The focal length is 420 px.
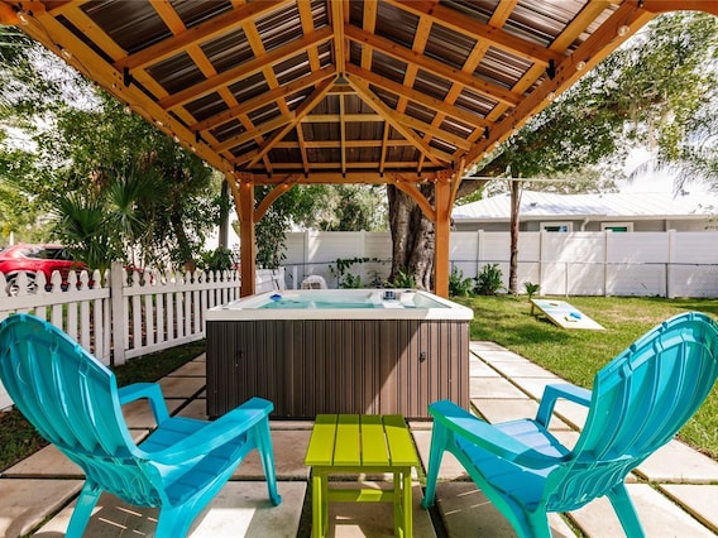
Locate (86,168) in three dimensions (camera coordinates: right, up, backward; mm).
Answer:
(-4985, 1836, -7415)

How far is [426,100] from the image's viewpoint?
3905 millimetres

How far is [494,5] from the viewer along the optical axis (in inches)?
97.8

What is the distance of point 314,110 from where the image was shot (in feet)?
14.7

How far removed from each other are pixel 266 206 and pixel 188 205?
3.02 m

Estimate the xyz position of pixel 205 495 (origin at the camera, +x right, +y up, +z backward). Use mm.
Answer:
(-606, -893, -1613)

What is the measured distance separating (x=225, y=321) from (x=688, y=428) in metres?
3.45

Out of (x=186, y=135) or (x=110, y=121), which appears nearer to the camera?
(x=186, y=135)

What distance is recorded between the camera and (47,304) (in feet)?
11.2

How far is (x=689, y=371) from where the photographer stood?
4.76ft

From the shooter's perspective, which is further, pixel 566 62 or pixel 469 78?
pixel 469 78

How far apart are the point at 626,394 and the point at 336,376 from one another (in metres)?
2.10

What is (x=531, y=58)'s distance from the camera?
272 centimetres

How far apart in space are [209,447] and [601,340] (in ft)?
19.9

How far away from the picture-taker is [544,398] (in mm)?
2216

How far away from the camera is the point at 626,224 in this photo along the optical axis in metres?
14.1

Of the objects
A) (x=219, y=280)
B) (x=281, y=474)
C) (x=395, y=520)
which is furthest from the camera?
(x=219, y=280)

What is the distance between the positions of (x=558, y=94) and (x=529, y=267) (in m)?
9.57

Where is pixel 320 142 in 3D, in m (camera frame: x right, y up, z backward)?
(-0.48, 1.55, -5.07)

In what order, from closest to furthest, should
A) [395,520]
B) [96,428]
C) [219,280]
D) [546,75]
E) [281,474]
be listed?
[96,428] < [395,520] < [281,474] < [546,75] < [219,280]

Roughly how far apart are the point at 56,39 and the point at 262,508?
260cm

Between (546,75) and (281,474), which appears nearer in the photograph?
(281,474)

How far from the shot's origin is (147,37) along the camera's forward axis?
2523 millimetres
